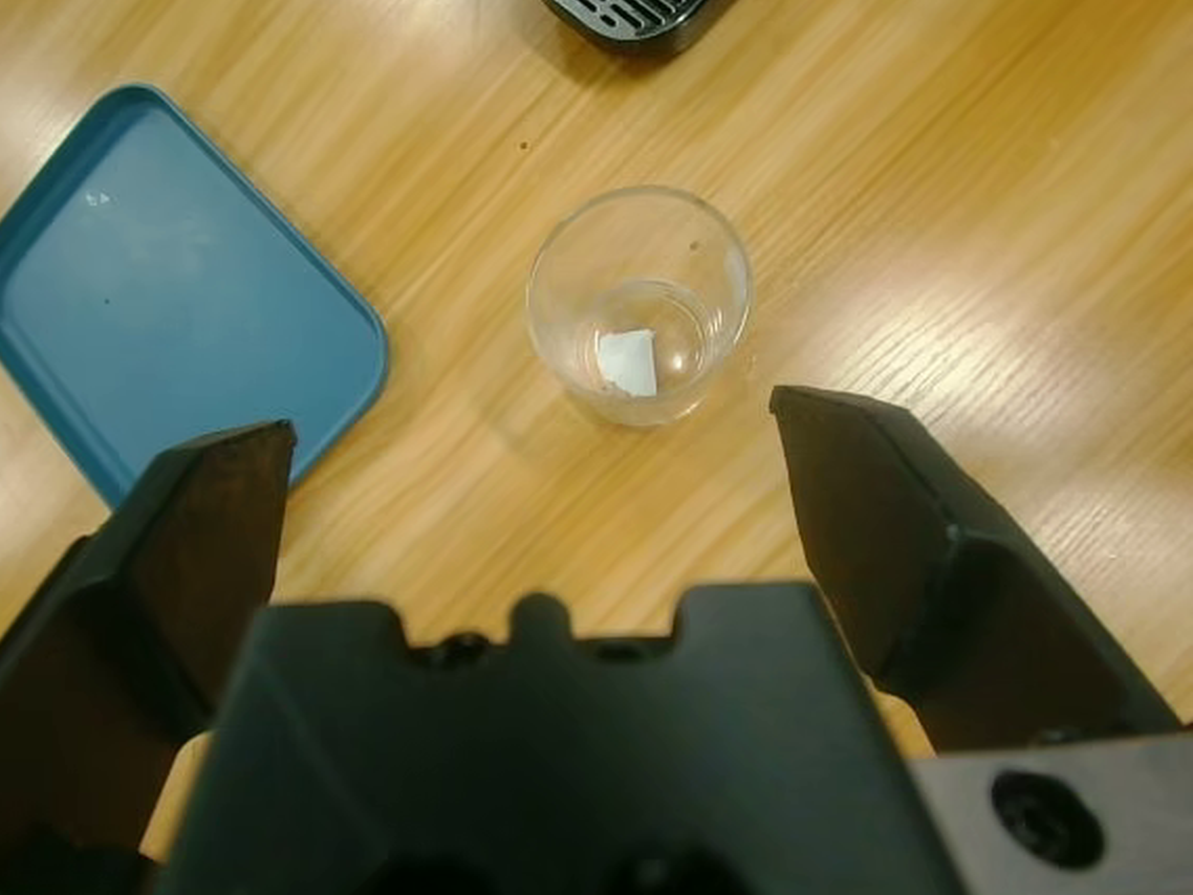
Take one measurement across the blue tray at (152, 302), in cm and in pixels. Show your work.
Physical size ≈ 17.3 cm
Opposite edges: (53, 431), (278, 211)
Size in pixels = sqrt((278 - 53)^2 + (431 - 211)^2) = 315 px
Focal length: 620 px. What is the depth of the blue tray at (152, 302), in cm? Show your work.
Depth = focal length * physical size / size in pixels = 620 * 17.3 / 315 = 34.1 cm
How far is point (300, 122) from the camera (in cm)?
32.4
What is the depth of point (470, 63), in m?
0.306
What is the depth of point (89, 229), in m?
0.348
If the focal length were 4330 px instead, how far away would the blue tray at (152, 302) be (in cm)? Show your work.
Depth = focal length * physical size / size in pixels = 4330 * 17.3 / 315 = 237.8 cm
